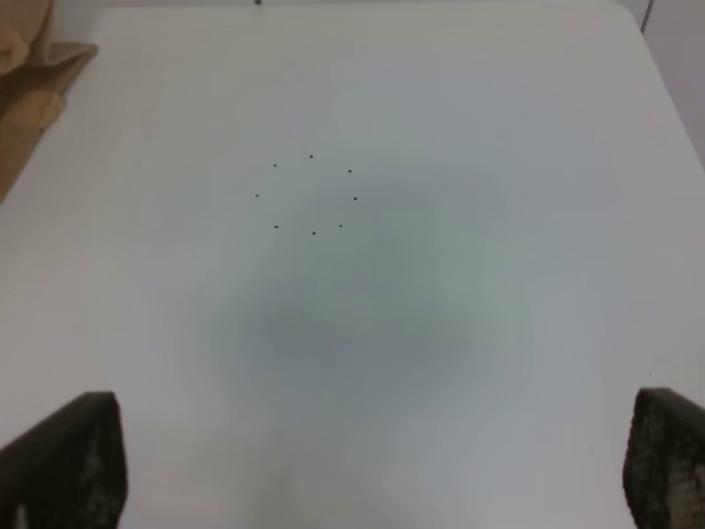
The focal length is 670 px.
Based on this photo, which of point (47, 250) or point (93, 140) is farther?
point (93, 140)

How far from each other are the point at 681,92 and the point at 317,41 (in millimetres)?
399

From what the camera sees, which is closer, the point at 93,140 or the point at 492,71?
the point at 93,140

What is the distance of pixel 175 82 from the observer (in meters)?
0.620

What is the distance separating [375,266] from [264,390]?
0.405ft

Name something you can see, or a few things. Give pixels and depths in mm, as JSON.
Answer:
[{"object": "bag", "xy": [28, 93], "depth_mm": 585}]

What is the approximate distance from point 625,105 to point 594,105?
0.027 meters

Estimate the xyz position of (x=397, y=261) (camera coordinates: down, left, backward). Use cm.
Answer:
(-0.3, -3.1, -48.8)

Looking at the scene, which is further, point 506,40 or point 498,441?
point 506,40

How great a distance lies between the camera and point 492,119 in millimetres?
592

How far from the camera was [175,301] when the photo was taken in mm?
463

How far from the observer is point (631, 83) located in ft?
2.056

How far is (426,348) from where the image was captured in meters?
0.441

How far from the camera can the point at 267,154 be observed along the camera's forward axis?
559 millimetres

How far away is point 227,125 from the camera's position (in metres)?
0.582

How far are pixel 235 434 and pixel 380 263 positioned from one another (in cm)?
16.0

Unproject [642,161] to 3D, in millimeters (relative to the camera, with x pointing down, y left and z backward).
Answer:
(-86, -237, -558)

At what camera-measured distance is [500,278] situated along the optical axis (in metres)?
0.479
